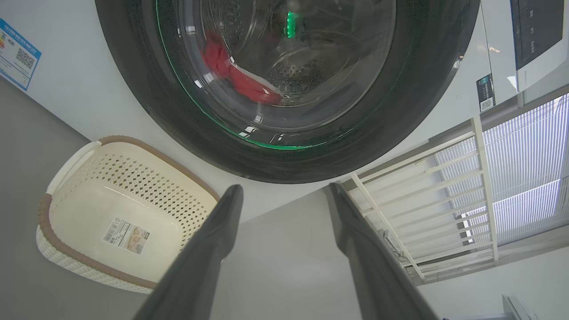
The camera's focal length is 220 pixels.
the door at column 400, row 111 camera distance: 33.1 centimeters
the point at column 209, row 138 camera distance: 37.8 centimeters
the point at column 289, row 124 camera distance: 40.8 centimeters
